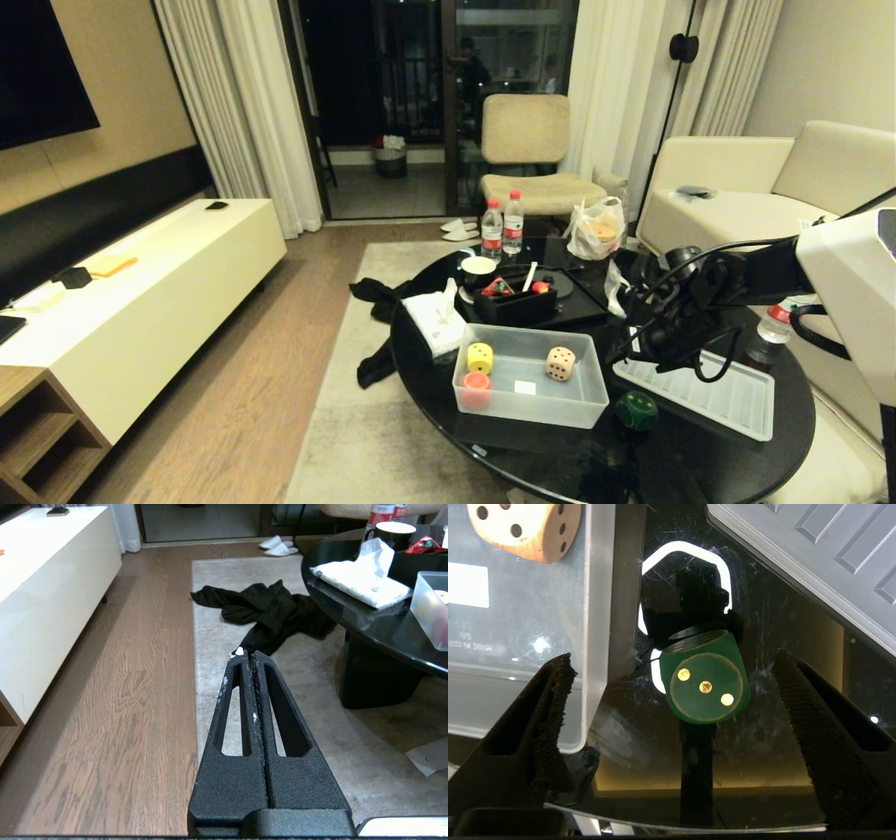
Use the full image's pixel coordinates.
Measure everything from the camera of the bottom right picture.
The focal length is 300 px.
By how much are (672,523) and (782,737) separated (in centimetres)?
17.7

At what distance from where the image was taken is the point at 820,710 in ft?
0.289

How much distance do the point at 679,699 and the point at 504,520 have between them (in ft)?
0.484

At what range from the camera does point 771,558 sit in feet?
0.663

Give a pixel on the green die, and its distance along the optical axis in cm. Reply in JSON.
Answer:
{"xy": [704, 684], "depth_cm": 17.8}

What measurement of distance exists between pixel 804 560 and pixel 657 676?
4.98 inches

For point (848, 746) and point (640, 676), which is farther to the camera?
point (640, 676)

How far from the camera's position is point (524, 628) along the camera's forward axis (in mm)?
237

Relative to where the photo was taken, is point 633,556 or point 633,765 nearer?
point 633,556

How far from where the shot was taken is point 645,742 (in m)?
0.253

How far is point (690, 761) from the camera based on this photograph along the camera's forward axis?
0.839ft

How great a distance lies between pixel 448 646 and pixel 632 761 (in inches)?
7.56

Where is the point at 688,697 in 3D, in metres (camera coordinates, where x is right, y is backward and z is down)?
(0.009, -0.182, 0.015)

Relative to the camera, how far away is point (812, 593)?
208 mm

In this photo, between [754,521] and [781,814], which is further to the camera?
[781,814]

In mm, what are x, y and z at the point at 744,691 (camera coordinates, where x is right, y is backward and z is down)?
(41, -179, 12)

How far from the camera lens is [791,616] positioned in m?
0.213

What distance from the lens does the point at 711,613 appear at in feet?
0.702
